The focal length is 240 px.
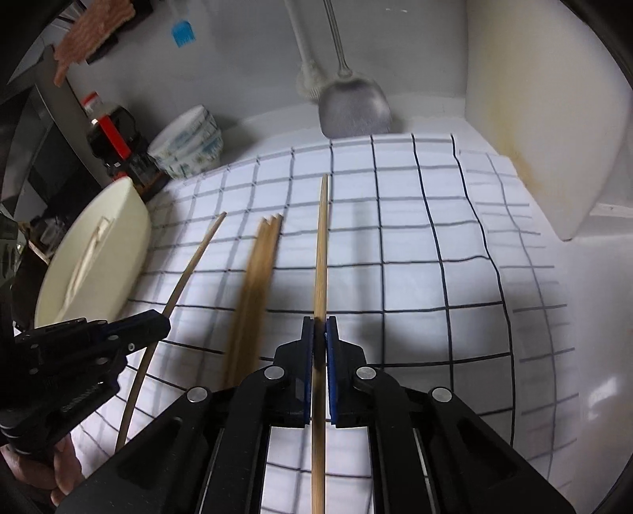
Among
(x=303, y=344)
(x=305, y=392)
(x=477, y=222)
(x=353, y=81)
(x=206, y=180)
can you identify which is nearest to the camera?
(x=305, y=392)

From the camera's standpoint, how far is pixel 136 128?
332 millimetres

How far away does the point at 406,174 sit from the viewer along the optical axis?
22.9cm

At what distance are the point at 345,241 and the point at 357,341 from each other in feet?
0.286

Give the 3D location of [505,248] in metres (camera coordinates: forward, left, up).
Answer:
(0.167, -0.165, 0.019)

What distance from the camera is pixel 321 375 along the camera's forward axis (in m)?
0.107

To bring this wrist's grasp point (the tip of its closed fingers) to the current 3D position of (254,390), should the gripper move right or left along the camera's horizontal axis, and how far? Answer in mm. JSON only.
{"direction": "left", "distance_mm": 20}

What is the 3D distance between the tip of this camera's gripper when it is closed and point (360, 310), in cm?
5.3

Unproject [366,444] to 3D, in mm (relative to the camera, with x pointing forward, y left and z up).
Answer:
(122, -31, -110)

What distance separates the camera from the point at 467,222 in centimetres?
18.5

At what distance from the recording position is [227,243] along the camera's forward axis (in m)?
0.243

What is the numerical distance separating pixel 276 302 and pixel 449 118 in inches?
15.42

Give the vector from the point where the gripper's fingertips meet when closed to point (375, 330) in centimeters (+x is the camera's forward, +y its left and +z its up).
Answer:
(3.3, -3.9, -0.6)

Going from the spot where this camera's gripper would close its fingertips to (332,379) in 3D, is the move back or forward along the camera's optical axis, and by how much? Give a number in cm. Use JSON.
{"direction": "back", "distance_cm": 5.2}

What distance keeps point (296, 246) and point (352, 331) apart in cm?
9.3

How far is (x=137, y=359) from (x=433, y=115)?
0.530 m

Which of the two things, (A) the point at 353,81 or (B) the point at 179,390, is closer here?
(B) the point at 179,390

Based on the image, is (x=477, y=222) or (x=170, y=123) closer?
(x=477, y=222)

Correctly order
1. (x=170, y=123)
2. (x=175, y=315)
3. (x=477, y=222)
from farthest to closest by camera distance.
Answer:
(x=170, y=123) > (x=175, y=315) > (x=477, y=222)

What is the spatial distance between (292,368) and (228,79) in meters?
0.419

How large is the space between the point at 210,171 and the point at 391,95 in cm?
30.4

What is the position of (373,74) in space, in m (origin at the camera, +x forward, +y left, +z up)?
(0.275, -0.084, 0.295)

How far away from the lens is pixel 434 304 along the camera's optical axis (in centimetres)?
15.9

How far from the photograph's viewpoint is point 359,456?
118mm

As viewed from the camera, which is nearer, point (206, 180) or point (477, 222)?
point (477, 222)

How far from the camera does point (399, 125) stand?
0.310 metres

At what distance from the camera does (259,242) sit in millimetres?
229
